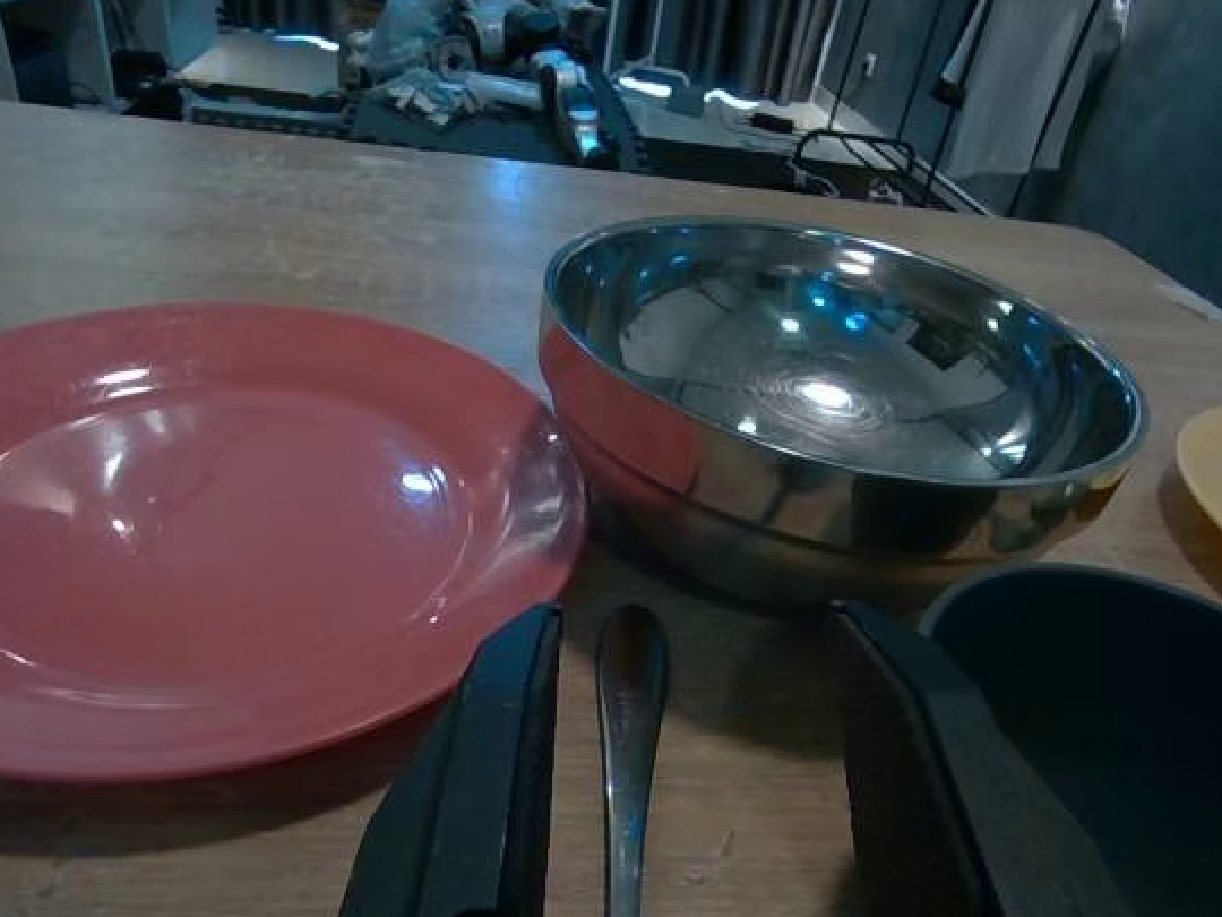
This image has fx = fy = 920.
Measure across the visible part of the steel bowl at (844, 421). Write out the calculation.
True span: about 14.8 cm
Edges: (547, 379), (1127, 462)
Span in pixels = sqrt((1127 - 547)^2 + (462 - 379)^2) = 586 px
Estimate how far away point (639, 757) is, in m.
0.21
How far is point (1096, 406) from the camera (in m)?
0.27
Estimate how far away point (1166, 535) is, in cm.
33.3
